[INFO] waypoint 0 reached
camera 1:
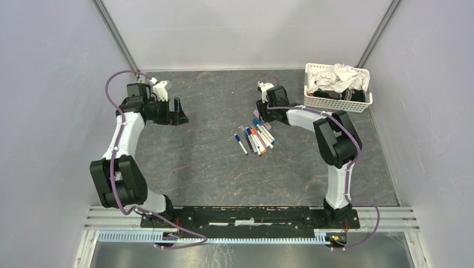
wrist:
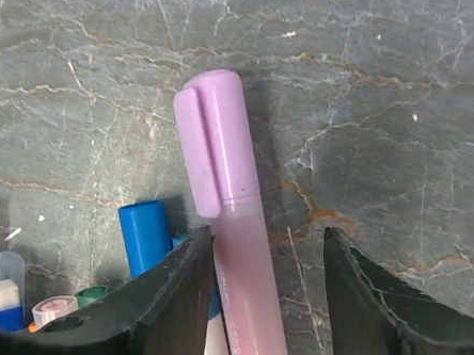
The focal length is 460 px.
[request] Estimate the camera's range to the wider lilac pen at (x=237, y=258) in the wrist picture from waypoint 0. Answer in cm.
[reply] 14.8
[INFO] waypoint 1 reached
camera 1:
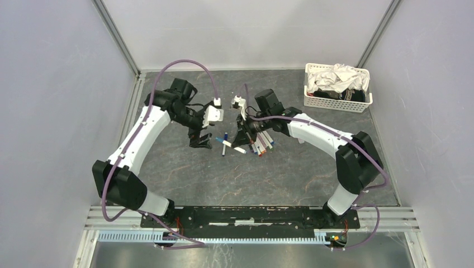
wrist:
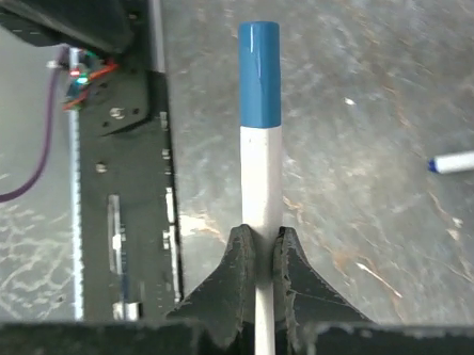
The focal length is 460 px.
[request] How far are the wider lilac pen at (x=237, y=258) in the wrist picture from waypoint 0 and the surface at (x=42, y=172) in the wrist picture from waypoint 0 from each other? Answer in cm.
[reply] 8.0
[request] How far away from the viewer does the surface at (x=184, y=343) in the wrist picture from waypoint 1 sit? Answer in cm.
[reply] 3.5
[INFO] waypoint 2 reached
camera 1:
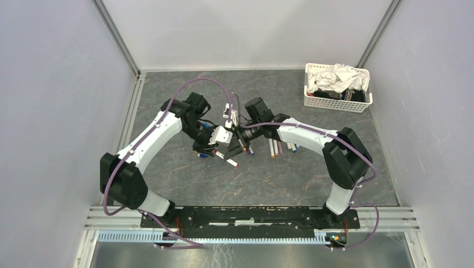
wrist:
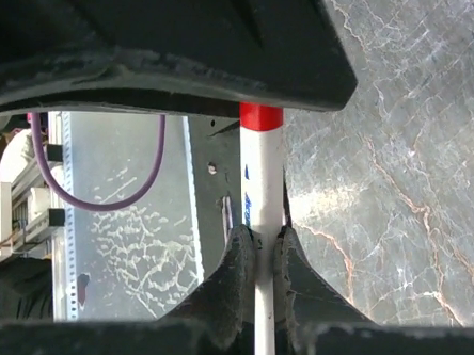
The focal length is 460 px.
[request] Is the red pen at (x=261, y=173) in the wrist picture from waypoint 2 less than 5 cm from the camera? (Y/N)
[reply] N
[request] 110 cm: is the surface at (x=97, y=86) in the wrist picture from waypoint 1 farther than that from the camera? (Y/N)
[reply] N
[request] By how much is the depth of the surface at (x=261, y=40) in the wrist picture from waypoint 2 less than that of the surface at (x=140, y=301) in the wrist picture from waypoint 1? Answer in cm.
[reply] 29.3
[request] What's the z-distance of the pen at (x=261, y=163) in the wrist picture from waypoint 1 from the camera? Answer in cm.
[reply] 13.4
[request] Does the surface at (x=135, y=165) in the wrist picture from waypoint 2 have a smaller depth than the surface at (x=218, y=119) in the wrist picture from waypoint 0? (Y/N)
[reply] N
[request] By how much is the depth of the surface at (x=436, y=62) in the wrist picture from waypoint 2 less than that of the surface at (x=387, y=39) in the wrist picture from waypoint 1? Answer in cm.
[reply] 4.7
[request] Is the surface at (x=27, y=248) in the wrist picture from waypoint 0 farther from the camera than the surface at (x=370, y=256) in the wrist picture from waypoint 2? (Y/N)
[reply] N
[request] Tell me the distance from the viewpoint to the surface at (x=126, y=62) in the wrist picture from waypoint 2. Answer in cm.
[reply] 7.3
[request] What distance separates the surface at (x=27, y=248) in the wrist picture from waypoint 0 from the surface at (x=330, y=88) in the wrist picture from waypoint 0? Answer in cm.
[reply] 12.5
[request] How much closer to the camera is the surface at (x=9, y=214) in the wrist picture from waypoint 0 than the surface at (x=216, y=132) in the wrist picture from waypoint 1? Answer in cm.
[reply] 19.8
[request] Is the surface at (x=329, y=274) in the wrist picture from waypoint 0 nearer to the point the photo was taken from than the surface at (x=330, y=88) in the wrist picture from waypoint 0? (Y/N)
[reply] Y
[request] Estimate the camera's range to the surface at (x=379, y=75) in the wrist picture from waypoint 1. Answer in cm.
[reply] 30.0
